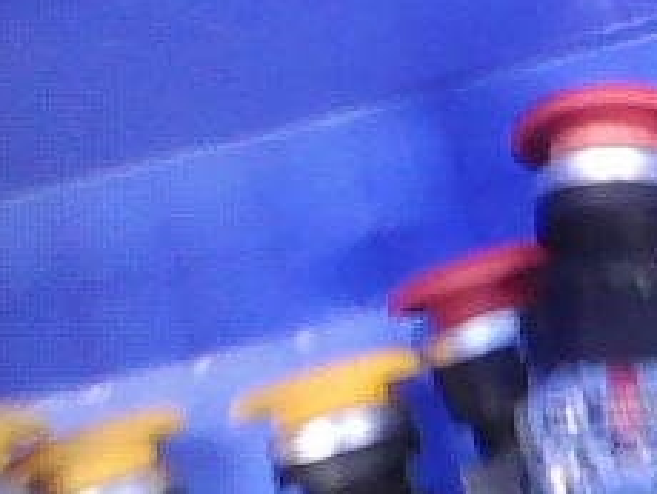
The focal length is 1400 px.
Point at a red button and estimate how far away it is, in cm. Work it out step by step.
Location: (484, 281)
Opposite edges: (394, 310), (539, 269)
Span in pixels = √((539 − 394)² + (310 − 269)²) = 151 px
Real span ≈ 3.0 cm
Distance from the camera = focal length × real span ÷ span in pixels = 1400 × 3.0 ÷ 151 = 27.8 cm
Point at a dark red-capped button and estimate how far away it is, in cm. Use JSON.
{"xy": [589, 115], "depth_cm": 25.5}
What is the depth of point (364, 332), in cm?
29.7
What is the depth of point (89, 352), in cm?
29.2
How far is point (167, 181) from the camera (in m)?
0.298
